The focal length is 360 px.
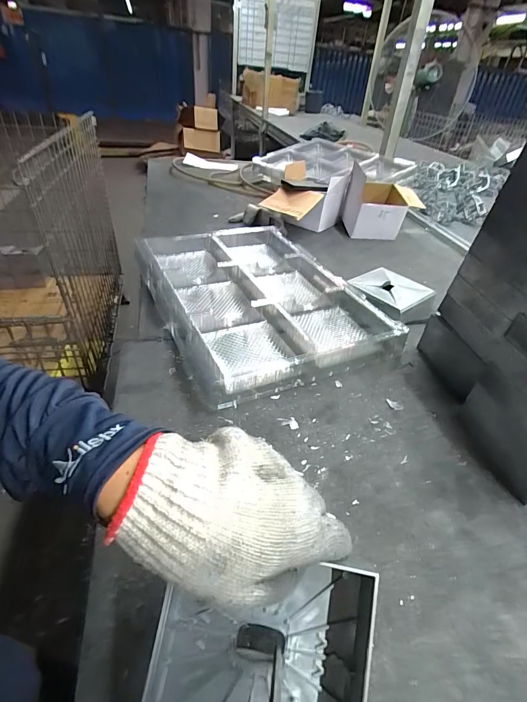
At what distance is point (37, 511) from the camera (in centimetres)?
107.5

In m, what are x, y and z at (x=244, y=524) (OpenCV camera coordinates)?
(-0.011, 0.099, 0.207)

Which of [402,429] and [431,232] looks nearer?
[402,429]

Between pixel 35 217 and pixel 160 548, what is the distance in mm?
1991

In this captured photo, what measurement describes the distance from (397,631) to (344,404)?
255 mm

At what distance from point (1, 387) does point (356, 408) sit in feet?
1.298

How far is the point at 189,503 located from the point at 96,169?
1871 mm

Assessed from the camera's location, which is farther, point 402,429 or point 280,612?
point 402,429

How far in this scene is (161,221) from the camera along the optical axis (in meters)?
1.092

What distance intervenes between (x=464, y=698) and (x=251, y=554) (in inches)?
8.83

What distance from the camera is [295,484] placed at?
0.232 m

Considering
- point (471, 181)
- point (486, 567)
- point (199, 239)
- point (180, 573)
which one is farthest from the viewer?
point (471, 181)

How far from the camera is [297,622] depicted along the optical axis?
25.4 cm

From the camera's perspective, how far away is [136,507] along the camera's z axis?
202 millimetres

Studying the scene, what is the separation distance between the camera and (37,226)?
1.754 meters

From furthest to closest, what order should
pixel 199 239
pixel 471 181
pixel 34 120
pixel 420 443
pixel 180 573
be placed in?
1. pixel 34 120
2. pixel 471 181
3. pixel 199 239
4. pixel 420 443
5. pixel 180 573

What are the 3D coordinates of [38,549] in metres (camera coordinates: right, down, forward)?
(-0.630, 0.556, 1.018)

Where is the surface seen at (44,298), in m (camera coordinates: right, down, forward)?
(-1.055, -0.253, 1.753)

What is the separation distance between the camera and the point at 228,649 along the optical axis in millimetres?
251

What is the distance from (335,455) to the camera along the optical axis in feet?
1.421

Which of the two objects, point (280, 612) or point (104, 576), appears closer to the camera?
point (280, 612)

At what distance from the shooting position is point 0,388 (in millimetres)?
266

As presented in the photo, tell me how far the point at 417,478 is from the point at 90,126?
184.6 cm
